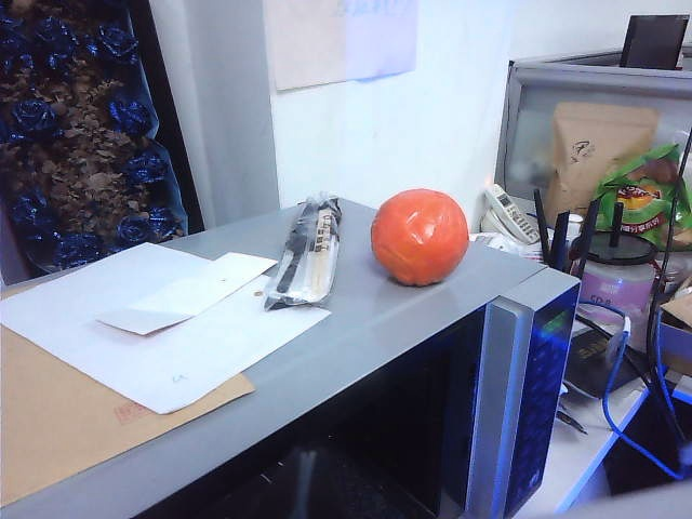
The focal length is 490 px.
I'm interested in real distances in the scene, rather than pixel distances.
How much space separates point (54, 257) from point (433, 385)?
1.408 ft

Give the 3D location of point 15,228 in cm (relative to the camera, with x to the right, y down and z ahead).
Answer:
(-35.3, -3.3, 51.3)

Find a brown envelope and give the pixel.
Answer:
[66,422]

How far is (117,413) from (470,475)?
32.5cm

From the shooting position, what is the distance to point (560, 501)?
1.694 ft

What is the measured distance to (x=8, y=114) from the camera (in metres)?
0.516

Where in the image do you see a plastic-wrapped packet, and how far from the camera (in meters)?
[305,249], 0.429 meters

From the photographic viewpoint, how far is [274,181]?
0.682 metres

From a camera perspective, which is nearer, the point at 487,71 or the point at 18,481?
the point at 18,481

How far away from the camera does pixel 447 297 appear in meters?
0.374

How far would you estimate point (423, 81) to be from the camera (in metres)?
0.830

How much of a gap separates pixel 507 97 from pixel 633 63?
0.425 metres

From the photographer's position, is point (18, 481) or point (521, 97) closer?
point (18, 481)

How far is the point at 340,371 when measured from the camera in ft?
0.967

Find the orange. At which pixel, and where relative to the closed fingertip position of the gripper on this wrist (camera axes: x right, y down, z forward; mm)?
(421, 236), offset (57, -55, 257)

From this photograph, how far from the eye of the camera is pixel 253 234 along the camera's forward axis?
0.487 metres

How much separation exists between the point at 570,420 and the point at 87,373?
0.541 m

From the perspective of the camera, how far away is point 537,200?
91.2 cm

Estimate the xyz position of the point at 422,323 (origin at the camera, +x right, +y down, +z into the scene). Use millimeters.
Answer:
(47, 44, 341)

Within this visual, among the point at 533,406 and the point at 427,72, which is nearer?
the point at 533,406
